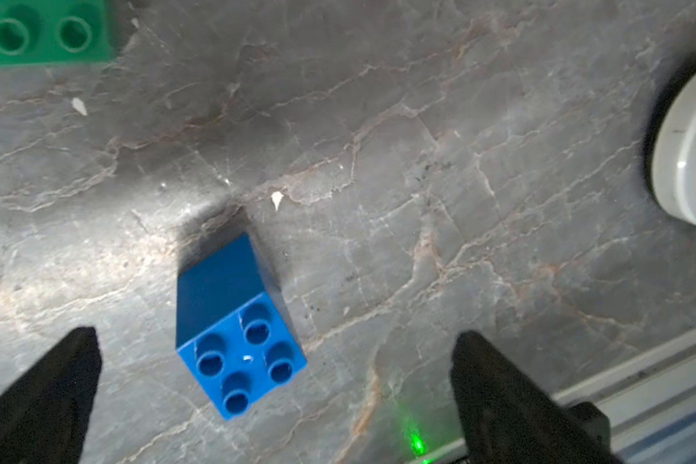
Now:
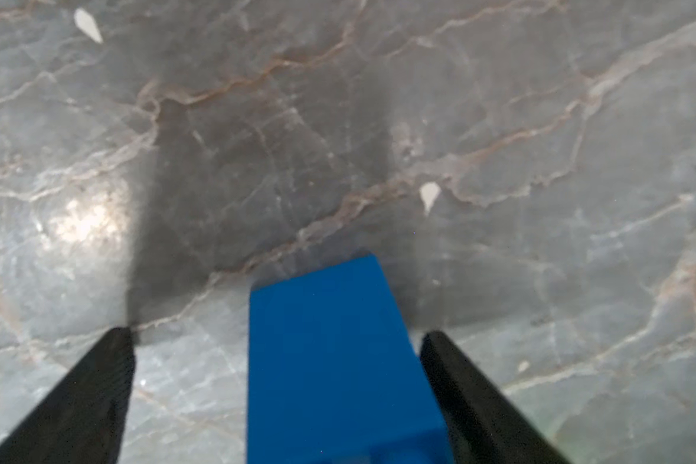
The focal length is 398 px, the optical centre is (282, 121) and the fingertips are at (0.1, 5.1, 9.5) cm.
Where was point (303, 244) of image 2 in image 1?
[204, 233]
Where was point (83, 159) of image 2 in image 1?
[69, 184]
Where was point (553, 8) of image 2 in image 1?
[328, 97]
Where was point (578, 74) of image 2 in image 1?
[346, 129]
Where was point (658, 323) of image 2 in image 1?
[418, 274]
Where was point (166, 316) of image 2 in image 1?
[115, 289]
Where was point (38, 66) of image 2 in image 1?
[47, 129]
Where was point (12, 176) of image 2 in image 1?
[21, 196]
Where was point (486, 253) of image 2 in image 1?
[313, 234]
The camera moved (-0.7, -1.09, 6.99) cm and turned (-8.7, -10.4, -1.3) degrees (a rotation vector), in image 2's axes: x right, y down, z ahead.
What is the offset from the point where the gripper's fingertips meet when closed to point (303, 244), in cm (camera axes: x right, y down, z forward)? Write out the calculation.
Same point in image 1: (204, 233)
Lens distortion: small
Corrected for the turn = (204, 233) rotated by (8.7, 10.4, 1.3) degrees = (277, 167)
Shift in y = 167 - 244 = -77 px
Pixels from centre = 167 - 121 = 46 px
Depth = (focal length * move down - pixels from centre * move ahead) / shift = (398 * (-1.09) - 46 * 6.99) / (-77) = (-433.82 - 321.54) / (-77) = -755.36 / (-77) = 9.8 cm
Right of the camera ≈ 0.5 cm
Down from the camera ≈ 2.8 cm
Offset = (right, down, depth) - fingertips = (0.5, 2.8, 9.8) - (0.1, 5.1, 9.5) = (0.4, -2.3, 0.3) cm
Between the fingers? no
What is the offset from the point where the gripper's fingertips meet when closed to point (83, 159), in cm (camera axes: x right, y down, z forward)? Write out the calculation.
Same point in image 1: (69, 184)
Lens distortion: small
Corrected for the turn = (69, 184) rotated by (8.7, 10.4, 1.3) degrees = (156, 117)
Shift in x = 156 - 83 = 73 px
Pixels from centre = 156 - 282 = -126 px
Depth = (focal length * move right - pixels from centre * move ahead) / shift = (398 * (-0.7) - (-126) * 6.99) / 73 = (-278.6 - (-880.74)) / 73 = 602.14 / 73 = 8.2 cm
Right of the camera = (x - centre x) * depth / focal length = (83 - 282) * 8.2 / 398 = -4.1 cm
Down from the camera = (y - centre y) * depth / focal length = (159 - 121) * 8.2 / 398 = 0.8 cm
Offset = (right, down, depth) - fingertips = (-4.1, 0.8, 8.2) - (0.1, 5.1, 9.5) = (-4.2, -4.3, -1.3) cm
Between the fingers? no
